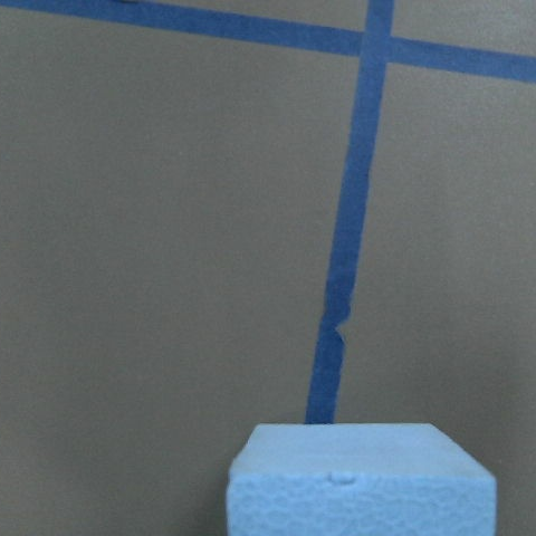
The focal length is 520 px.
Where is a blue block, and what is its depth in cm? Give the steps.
Location: (303, 479)
Edges: (230, 480), (494, 480)
Apparent size = 494 − 230 = 264 px
Real size ≈ 6.0 cm
Depth = focal length × real size ÷ apparent size = 520 × 6.0 ÷ 264 = 11.8 cm
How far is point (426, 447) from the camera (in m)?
0.14
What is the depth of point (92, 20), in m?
0.19
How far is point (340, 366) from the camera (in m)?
0.18
